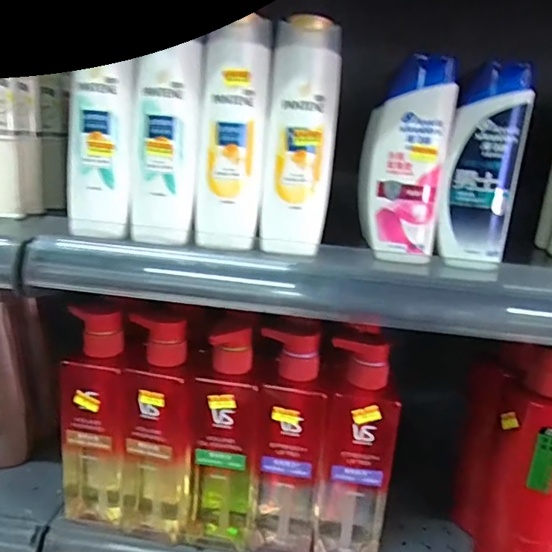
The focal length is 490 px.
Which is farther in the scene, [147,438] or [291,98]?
[147,438]

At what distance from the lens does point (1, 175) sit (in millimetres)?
465

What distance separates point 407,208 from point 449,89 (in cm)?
9.8

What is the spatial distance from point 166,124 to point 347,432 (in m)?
0.301

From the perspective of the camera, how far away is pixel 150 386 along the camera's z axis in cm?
43.8

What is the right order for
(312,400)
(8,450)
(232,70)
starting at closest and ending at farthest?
1. (232,70)
2. (312,400)
3. (8,450)

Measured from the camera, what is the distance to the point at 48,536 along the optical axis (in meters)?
0.478

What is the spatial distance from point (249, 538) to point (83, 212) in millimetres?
338

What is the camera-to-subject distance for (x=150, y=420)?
17.52 inches

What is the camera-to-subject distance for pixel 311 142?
0.393 meters

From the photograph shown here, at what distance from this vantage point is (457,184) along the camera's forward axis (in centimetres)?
40.6

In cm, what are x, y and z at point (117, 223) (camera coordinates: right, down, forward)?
(-13.4, -4.4, 41.7)

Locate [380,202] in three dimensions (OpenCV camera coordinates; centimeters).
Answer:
(8.8, -6.1, 41.3)

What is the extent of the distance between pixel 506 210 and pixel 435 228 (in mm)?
58

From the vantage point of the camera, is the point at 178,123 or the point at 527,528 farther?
the point at 527,528

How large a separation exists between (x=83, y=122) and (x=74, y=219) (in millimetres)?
80

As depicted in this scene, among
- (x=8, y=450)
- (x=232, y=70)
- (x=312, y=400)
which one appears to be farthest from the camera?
(x=8, y=450)

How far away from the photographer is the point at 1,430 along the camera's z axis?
54.3cm

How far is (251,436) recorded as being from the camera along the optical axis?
1.450 feet

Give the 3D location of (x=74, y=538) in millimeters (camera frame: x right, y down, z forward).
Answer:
(-197, 257, 484)

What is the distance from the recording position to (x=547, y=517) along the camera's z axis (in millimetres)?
438

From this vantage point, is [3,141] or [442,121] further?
[3,141]

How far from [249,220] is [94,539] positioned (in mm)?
354
